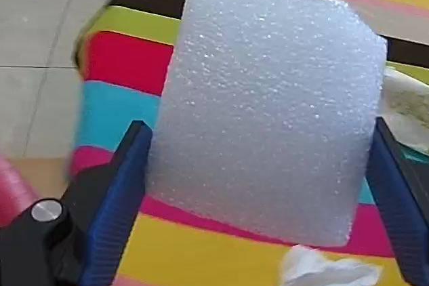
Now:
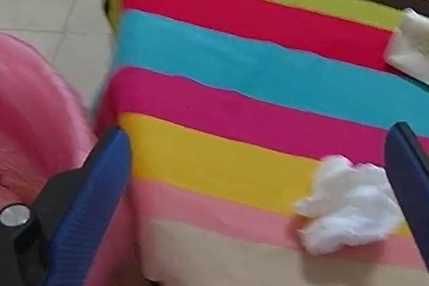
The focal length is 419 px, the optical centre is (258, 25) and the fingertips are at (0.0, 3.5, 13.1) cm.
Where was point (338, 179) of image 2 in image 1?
[303, 280]
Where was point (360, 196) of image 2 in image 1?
out of view
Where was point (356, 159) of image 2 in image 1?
[325, 245]
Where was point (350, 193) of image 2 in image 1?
out of view
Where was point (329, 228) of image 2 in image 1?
out of view
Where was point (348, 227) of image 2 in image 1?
out of view
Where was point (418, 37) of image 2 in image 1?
[397, 97]
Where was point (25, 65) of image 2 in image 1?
out of view
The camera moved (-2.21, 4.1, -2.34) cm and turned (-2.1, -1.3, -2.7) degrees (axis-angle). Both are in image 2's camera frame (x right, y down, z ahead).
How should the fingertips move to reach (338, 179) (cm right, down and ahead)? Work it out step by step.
Match in image 1: (303, 280)
Lens distortion: too large to triangulate
Depth by eye ≈ 21.1 cm
Right of the camera ≈ 4.3 cm
Down from the camera ≈ 8.3 cm
Offset = (right, down, depth) - fingertips = (4.3, 8.3, 21.1) - (0.0, 3.5, 13.1) = (4.3, 4.8, 8.0) cm
Between the fingers? no
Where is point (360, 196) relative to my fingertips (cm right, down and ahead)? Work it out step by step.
Match in image 1: out of view, so can't triangulate
Depth by eye ≈ 20.5 cm
Right of the camera ≈ 5.5 cm
Down from the camera ≈ 9.1 cm
Offset = (right, down, depth) - fingertips = (5.5, 9.1, 20.5) - (0.0, 3.5, 13.1) = (5.5, 5.6, 7.4) cm
Between the fingers? no
